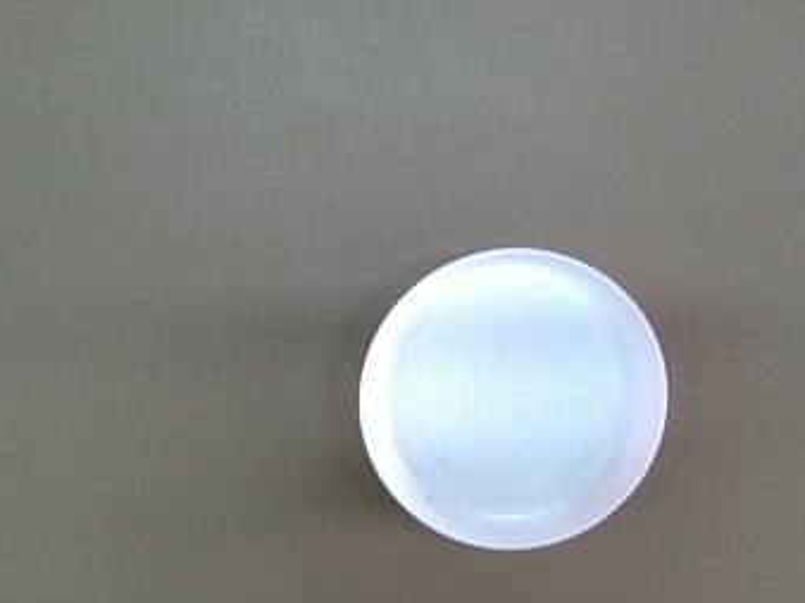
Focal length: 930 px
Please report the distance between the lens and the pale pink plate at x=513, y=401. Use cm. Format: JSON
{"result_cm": 56.7}
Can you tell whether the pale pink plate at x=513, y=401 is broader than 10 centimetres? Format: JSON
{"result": true}
